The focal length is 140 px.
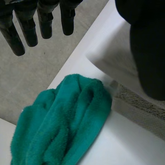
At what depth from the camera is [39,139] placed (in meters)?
0.193

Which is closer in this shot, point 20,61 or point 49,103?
point 49,103

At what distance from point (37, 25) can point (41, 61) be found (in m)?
0.150

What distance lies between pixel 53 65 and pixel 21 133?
37.8 cm

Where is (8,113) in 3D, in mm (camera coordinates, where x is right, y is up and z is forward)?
(-345, -145, 601)

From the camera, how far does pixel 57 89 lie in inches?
13.40

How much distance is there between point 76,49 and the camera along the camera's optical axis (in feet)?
1.979

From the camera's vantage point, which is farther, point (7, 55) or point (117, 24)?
point (7, 55)

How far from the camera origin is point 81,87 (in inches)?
10.96

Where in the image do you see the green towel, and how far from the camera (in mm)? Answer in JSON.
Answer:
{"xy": [61, 127], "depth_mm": 196}

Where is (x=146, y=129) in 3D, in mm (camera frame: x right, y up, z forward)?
(64, -47, 140)

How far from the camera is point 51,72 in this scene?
2.021ft

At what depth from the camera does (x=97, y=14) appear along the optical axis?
0.617m

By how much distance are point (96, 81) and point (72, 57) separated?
0.367 m

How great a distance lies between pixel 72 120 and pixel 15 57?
46.2cm

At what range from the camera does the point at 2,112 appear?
591 mm

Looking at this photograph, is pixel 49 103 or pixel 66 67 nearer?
pixel 49 103

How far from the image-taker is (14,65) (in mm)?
560

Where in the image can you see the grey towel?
(147, 110)
